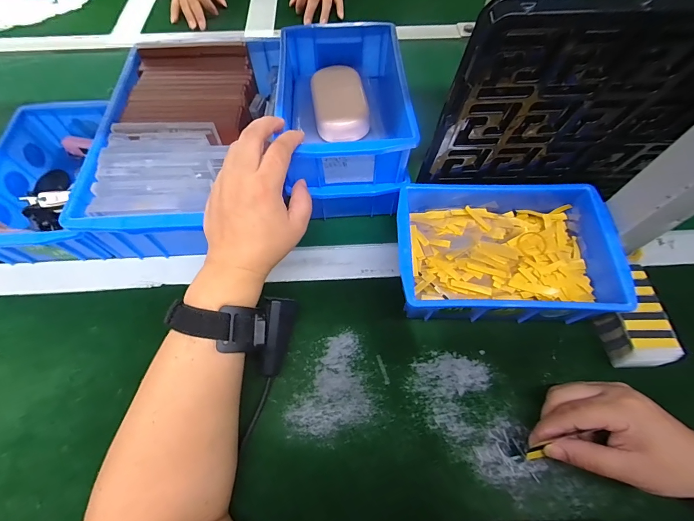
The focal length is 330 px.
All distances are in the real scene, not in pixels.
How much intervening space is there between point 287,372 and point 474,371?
18.0cm

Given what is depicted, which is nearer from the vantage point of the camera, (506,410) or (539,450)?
(539,450)

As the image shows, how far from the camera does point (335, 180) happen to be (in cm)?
34.2

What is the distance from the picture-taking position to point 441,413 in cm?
30.2

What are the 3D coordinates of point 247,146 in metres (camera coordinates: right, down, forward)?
(-0.078, -0.090, 0.260)

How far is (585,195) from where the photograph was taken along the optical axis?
1.084ft

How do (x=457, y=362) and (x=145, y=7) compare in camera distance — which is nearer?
(x=457, y=362)

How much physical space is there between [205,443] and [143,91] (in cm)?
41.0

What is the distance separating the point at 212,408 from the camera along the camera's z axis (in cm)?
23.6

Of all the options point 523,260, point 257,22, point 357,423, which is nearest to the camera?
point 357,423

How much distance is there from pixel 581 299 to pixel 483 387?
0.123 meters

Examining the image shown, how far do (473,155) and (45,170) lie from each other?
1.716 ft

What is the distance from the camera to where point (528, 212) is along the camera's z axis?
0.361 m

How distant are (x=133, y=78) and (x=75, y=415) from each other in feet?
1.235

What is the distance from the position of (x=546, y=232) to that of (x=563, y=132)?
0.106m

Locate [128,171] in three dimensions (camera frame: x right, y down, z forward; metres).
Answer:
(-0.227, -0.092, 0.344)

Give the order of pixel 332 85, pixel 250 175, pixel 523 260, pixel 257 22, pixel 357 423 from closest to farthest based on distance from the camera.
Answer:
pixel 250 175, pixel 357 423, pixel 523 260, pixel 332 85, pixel 257 22

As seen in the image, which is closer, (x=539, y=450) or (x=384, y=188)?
(x=539, y=450)

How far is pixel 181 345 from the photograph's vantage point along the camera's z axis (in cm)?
24.6

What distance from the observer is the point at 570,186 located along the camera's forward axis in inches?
13.24

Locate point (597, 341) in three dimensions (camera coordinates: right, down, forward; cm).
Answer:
(24.9, 8.1, 33.0)

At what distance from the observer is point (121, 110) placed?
1.250 feet

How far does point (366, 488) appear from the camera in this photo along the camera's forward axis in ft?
0.905
